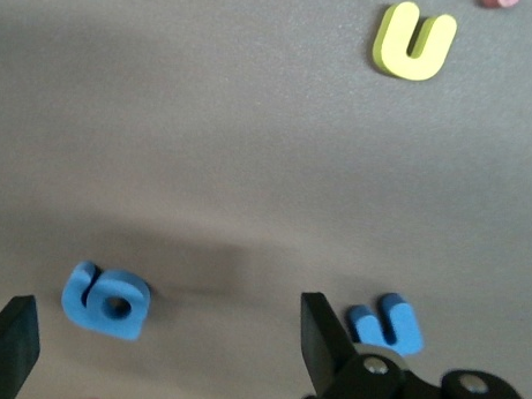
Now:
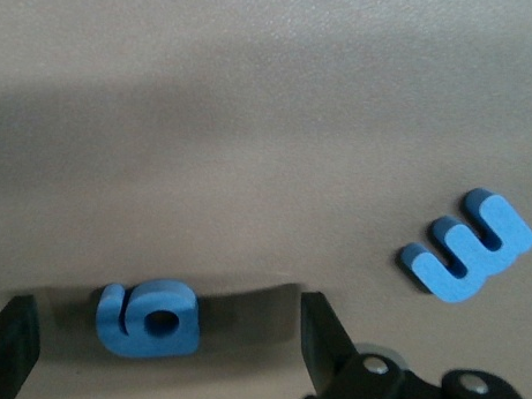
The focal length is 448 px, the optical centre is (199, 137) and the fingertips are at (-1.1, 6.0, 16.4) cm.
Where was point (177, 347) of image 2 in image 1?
[122, 331]
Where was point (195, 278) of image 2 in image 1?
[155, 281]
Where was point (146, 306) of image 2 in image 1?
[109, 290]
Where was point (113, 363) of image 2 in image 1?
[66, 324]
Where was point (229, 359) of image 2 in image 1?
[156, 354]
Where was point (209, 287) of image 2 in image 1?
[164, 291]
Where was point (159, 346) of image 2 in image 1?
[108, 326]
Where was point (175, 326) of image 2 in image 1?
[127, 315]
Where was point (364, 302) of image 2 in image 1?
[274, 349]
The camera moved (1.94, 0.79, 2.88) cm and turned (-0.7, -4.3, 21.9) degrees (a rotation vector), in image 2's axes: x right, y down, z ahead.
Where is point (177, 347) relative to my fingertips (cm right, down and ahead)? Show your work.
In image 1: (122, 331)
Lens distortion: small
Corrected for the turn = (122, 331) rotated by (0.7, 4.3, -21.9) degrees = (232, 332)
Shift in x = 232 − 177 = 55 px
Pixels from centre = 232 − 199 = 33 px
Depth = (focal length × move right − pixels from centre × move ahead) / shift = (448 × 1.94 − 33 × 2.88) / 55 = (869.12 − 95.04) / 55 = 774.08 / 55 = 14.1 cm
Right of the camera = (x − centre x) × depth / focal length = (177 − 199) × 14.1 / 448 = -0.7 cm
Down from the camera = (y − centre y) × depth / focal length = (347 − 137) × 14.1 / 448 = 6.6 cm
From the fingertips = (right, down, depth) − fingertips = (-0.7, 6.6, 14.1) − (-1.1, 6.0, 16.4) = (0.4, 0.6, -2.3) cm
Between the fingers? yes
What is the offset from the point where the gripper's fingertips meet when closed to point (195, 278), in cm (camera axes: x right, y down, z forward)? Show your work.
In image 1: (155, 281)
Lens distortion: small
Corrected for the turn = (155, 281) rotated by (0.7, 4.3, -21.9) degrees = (244, 275)
Shift in x = 244 − 195 = 49 px
Pixels from centre = 244 − 199 = 45 px
Depth = (focal length × move right − pixels from centre × move ahead) / shift = (448 × 1.94 − 45 × 2.88) / 49 = (869.12 − 129.6) / 49 = 739.52 / 49 = 15.1 cm
Right of the camera = (x − centre x) × depth / focal length = (195 − 199) × 15.1 / 448 = -0.1 cm
Down from the camera = (y − centre y) × depth / focal length = (278 − 137) × 15.1 / 448 = 4.8 cm
From the fingertips = (right, down, depth) − fingertips = (-0.1, 4.8, 15.1) − (-1.1, 6.0, 16.4) = (1.0, -1.2, -1.3) cm
Between the fingers? maybe
